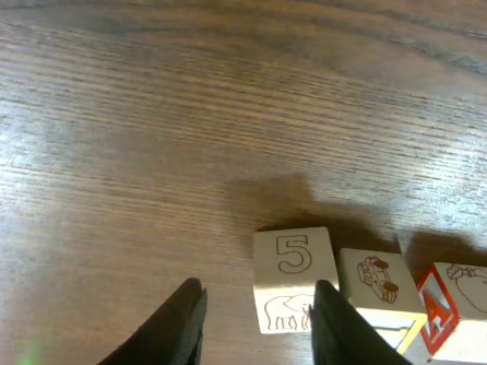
Horizontally speaking, does the elephant block @ 478,326 need to move left or right to be in the middle of the image? -> left
would the gripper's fingertips end up beyond the elephant block @ 478,326 after going 1.3 cm forward? -> nope
Considering only up and down in the image, which one takes the gripper away from the elephant block @ 478,326? -> up
